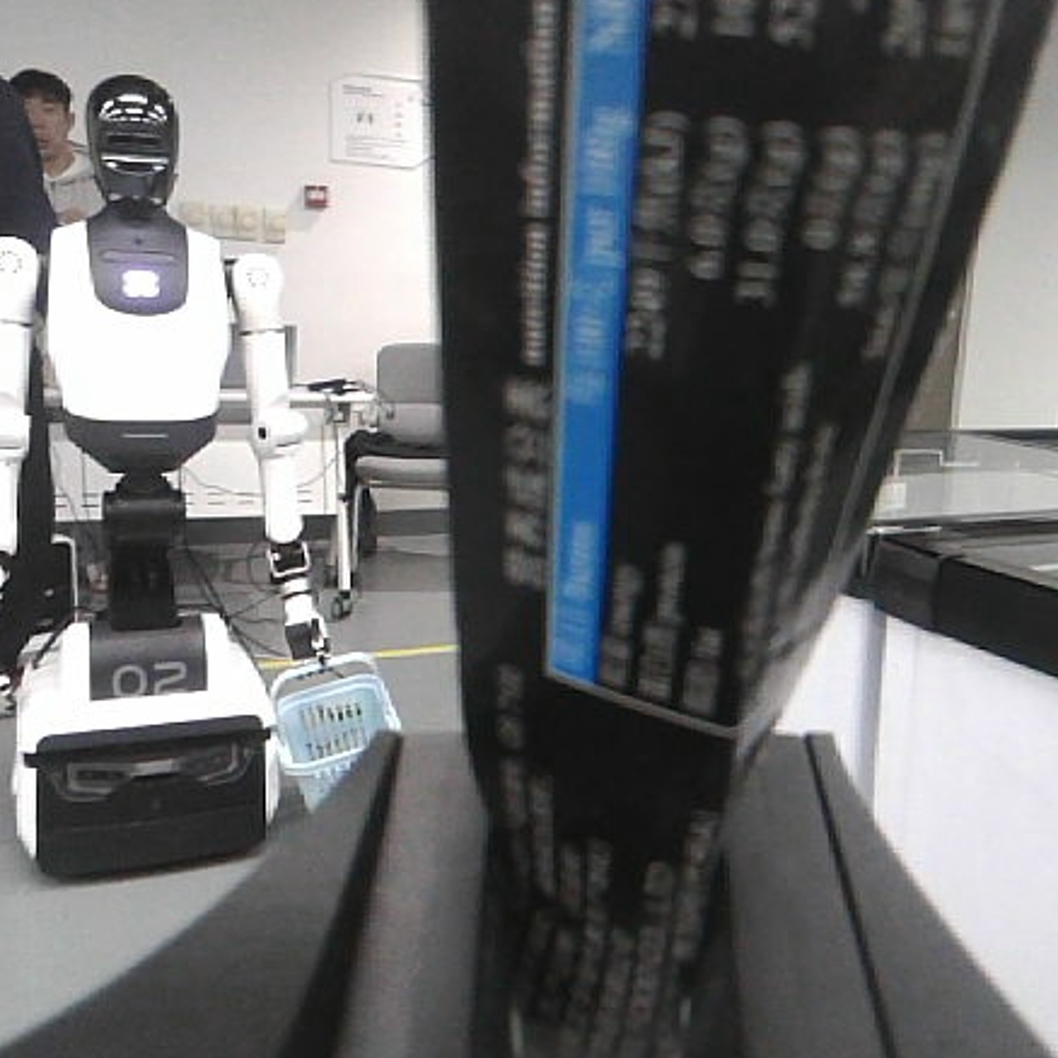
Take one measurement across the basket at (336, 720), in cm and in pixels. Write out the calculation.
Actual size ~ 23.1 cm
Endpoints: (280, 749), (388, 695)
Apparent size = sqrt((388 - 280)**2 + (749 - 695)**2) = 121 px
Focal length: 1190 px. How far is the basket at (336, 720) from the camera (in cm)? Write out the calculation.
Distance = focal length * actual size / apparent size = 1190 * 23.1 / 121 = 227.2 cm
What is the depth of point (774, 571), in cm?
6.6
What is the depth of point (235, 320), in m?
2.27
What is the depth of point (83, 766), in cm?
208.5
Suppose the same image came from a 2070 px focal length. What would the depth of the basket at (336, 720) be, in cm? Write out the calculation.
Distance = focal length * actual size / apparent size = 2070 * 23.1 / 121 = 395.2 cm
